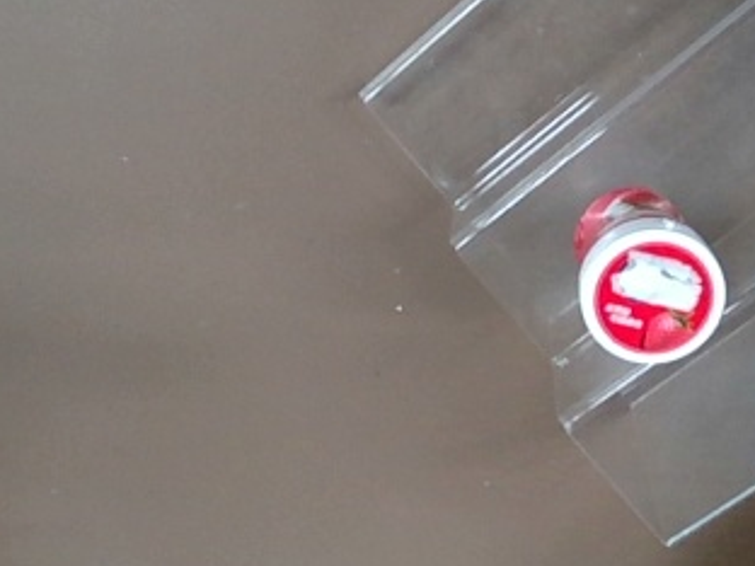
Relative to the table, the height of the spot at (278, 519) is 0.0 cm.
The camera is 50.9 cm above the table.
